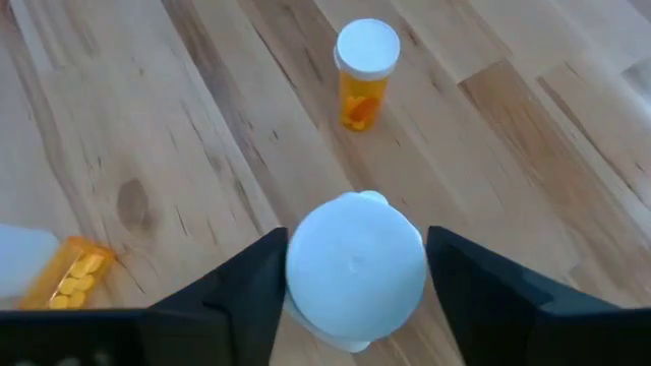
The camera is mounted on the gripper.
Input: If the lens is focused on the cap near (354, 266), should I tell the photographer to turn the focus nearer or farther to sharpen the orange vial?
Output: Farther.
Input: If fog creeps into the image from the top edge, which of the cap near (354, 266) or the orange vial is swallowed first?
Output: The orange vial.
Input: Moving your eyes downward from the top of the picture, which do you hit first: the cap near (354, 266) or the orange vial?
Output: The orange vial.
